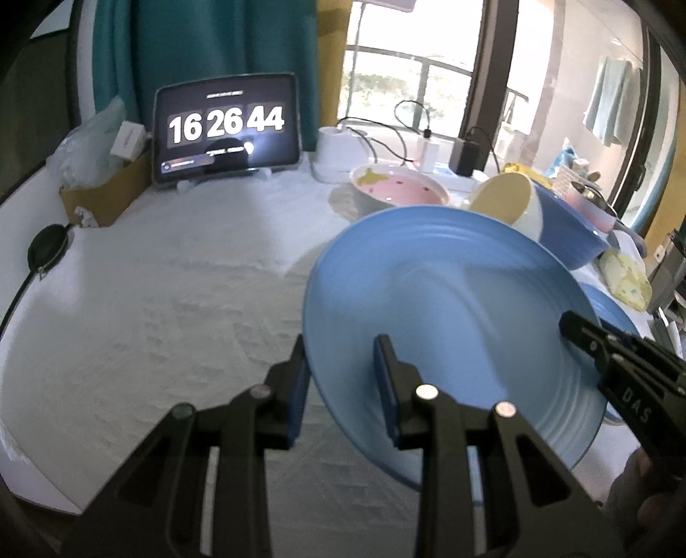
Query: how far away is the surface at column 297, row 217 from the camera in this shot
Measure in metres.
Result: 0.311 metres
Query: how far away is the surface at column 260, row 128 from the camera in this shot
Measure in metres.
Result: 0.359 metres
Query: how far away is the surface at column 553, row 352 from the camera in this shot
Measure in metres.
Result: 0.122 metres
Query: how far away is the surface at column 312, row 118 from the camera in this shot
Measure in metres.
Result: 0.405 metres
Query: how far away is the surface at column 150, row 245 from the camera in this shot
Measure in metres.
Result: 0.247 metres
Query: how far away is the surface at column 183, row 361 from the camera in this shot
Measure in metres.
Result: 0.162 metres
